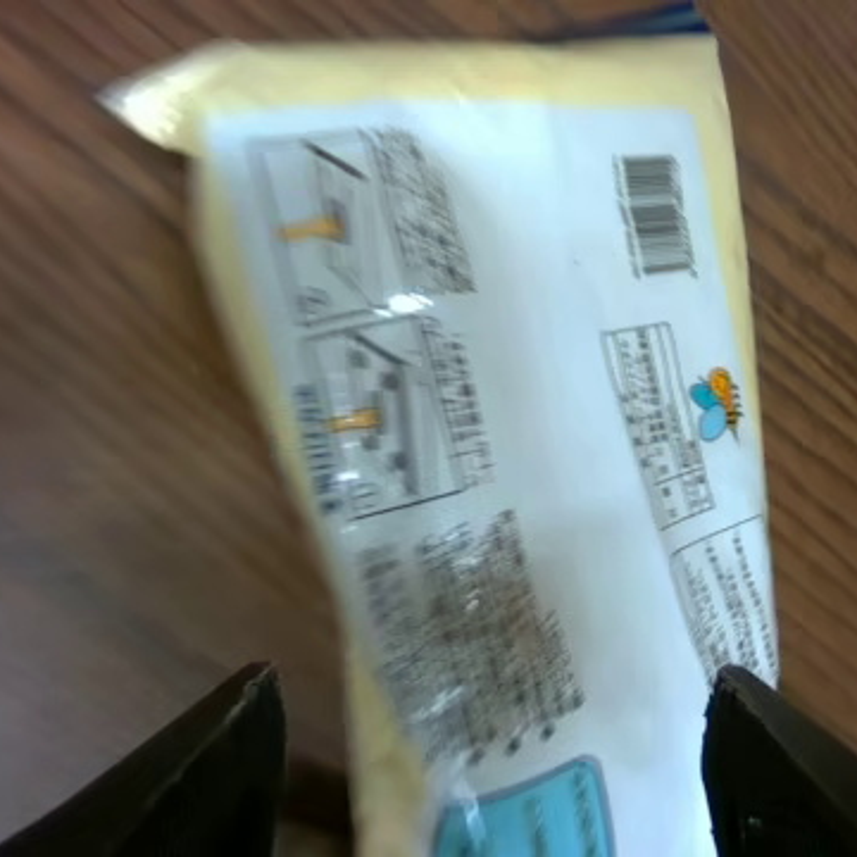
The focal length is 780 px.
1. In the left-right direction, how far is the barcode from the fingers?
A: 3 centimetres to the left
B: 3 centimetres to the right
B
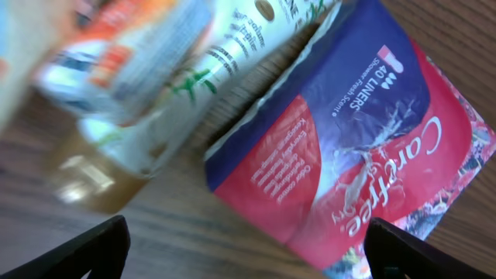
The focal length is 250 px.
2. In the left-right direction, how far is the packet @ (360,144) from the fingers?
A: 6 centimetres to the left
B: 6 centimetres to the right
B
